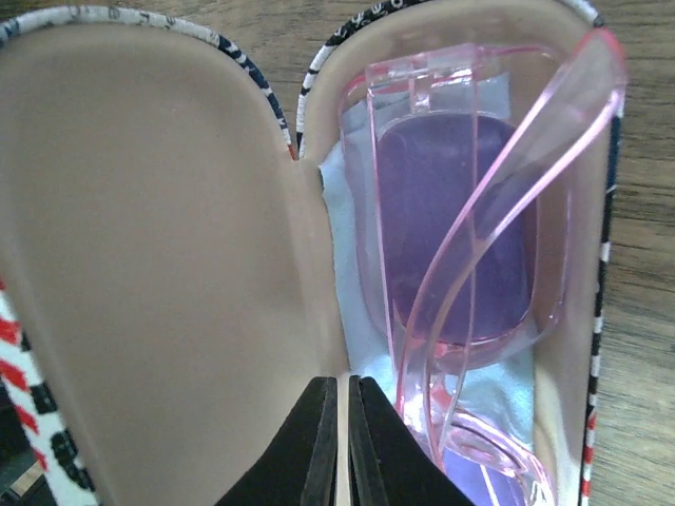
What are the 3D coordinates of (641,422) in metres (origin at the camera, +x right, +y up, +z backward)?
(0.070, -0.039, -0.093)

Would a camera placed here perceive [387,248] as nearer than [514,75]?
No

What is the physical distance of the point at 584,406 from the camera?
96 millimetres

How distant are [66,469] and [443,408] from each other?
8.2cm

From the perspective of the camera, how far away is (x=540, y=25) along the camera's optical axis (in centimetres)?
7.8

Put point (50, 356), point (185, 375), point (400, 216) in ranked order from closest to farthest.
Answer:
point (50, 356)
point (185, 375)
point (400, 216)

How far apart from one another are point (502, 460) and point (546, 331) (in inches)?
1.47

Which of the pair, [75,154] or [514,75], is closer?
[75,154]

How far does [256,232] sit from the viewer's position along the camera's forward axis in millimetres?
98

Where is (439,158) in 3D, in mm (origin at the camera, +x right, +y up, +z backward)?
(24, 22, -95)

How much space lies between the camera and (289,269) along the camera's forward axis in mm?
109

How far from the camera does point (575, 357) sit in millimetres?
93

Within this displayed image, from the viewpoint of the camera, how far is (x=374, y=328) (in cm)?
11.2

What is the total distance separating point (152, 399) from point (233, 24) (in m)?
0.10

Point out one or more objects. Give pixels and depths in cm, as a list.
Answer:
- pale blue cloth (506,390): 10.0 cm

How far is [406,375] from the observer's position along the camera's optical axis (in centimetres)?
10.8

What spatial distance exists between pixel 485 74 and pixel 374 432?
0.07 meters

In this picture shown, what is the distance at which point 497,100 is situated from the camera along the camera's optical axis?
86 mm
